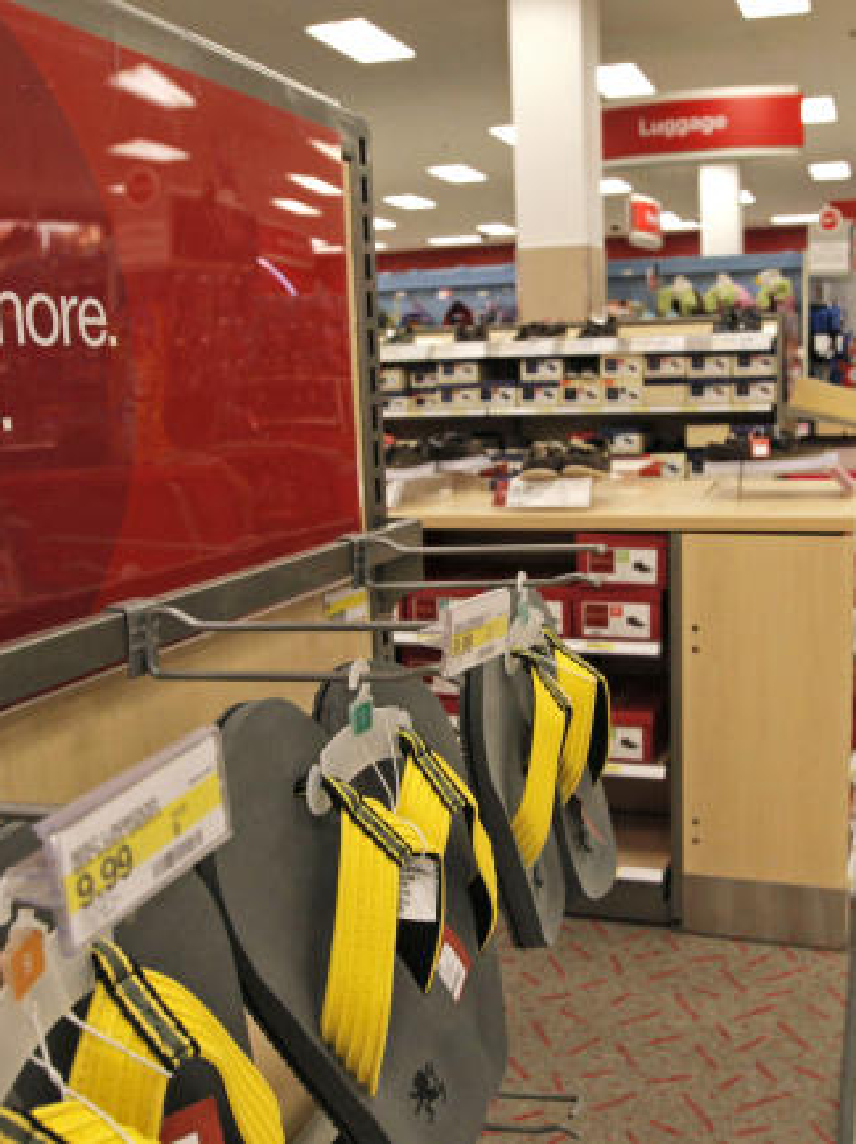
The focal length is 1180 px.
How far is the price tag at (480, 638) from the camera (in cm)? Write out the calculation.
Edges: (510, 587), (442, 675)
Physical size ≈ 11.2 cm
Apparent size = √((510 - 442)² + (675 - 587)²) = 111 px
Depth = focal length · physical size / apparent size = 1180 · 11.2 / 111 = 119.1 cm
